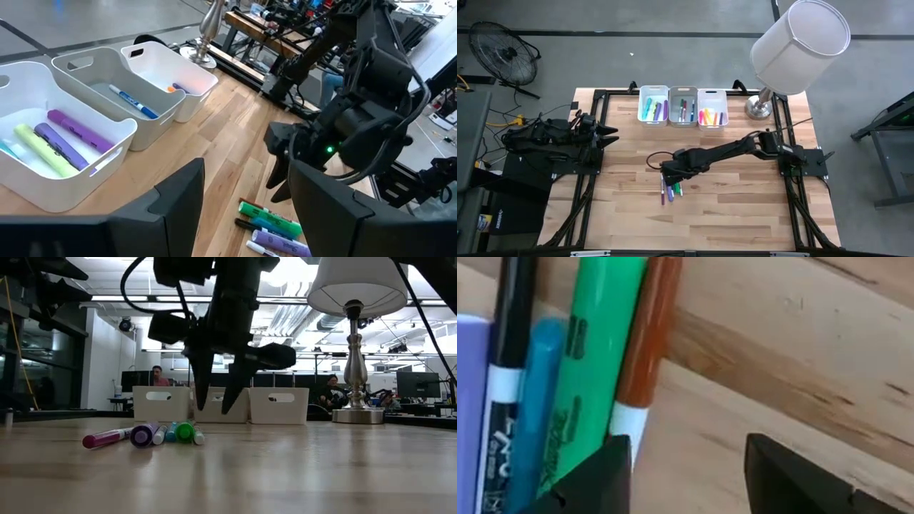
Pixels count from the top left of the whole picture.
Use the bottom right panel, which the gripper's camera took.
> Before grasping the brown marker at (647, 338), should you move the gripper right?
No
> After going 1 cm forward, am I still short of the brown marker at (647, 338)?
Yes
